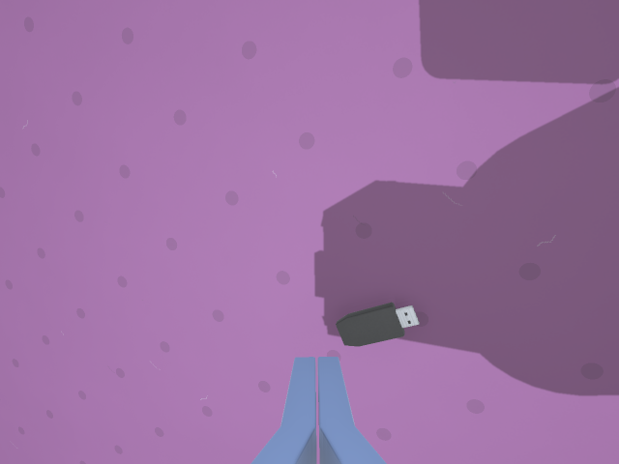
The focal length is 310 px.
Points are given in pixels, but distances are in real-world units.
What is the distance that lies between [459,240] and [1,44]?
0.800ft

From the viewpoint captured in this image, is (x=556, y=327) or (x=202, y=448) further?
(x=202, y=448)

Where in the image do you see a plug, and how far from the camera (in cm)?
(375, 324), 12.7 cm

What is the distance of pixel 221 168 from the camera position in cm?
13.8

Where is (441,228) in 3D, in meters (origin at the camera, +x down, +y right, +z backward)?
(-0.001, 0.050, -0.117)

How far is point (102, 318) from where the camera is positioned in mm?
181

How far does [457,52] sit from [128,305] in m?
0.196

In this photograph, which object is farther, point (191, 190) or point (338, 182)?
point (191, 190)

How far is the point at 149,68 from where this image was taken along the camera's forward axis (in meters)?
0.138

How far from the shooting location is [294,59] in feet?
0.392

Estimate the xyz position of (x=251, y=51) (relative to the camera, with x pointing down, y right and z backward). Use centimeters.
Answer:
(-7.3, -2.3, -12.4)

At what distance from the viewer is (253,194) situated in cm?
13.6

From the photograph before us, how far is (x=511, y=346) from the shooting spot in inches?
4.65

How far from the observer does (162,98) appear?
14.0 centimetres

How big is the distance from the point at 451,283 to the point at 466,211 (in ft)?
0.094

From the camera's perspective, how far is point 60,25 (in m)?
0.147

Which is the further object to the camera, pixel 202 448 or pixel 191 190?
pixel 202 448

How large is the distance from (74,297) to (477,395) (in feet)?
0.719
